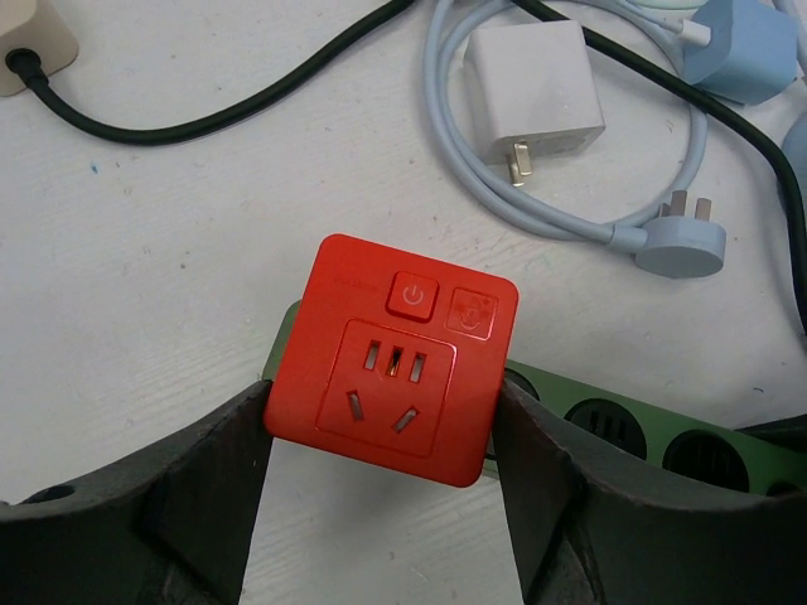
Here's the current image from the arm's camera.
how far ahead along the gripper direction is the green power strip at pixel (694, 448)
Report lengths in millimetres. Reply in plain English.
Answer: In the gripper's forward direction, the gap from the tips to the green power strip at pixel (694, 448) measures 6 millimetres.
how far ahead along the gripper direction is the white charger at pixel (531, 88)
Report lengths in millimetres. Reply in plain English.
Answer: In the gripper's forward direction, the gap from the tips to the white charger at pixel (531, 88) measures 142 millimetres.
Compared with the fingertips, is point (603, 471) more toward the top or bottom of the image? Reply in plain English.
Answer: Point (603, 471) is closer to the bottom edge than the fingertips.
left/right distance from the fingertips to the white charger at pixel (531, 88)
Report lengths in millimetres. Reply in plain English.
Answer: Seen from the wrist camera, the white charger at pixel (531, 88) is offset from the fingertips by 64 millimetres to the right.
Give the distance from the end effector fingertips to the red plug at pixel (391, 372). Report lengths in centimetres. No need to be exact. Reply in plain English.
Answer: The Euclidean distance from the gripper fingertips to the red plug at pixel (391, 372) is 2 centimetres.
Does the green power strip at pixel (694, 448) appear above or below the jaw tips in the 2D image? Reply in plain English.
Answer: The green power strip at pixel (694, 448) appears below the jaw tips in the 2D image.
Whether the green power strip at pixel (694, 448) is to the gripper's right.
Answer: yes
